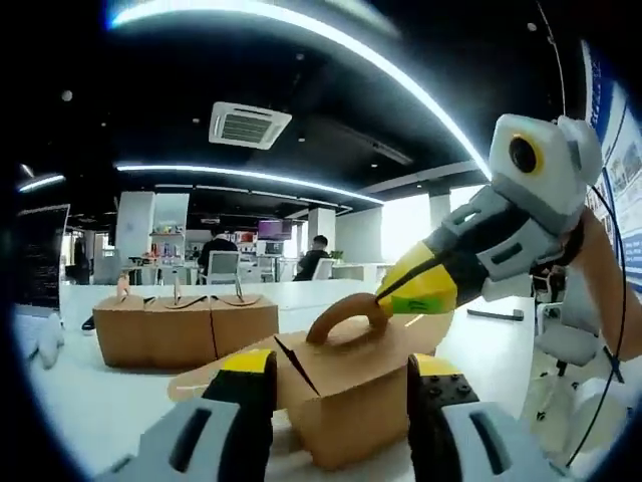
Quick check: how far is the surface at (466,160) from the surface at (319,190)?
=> A string stretched from the surface at (466,160) to the surface at (319,190) would measure 3.45 metres.
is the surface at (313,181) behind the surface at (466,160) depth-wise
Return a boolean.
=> true
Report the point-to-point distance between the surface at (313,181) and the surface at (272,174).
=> Going straight from the surface at (313,181) to the surface at (272,174) covers 0.96 metres.
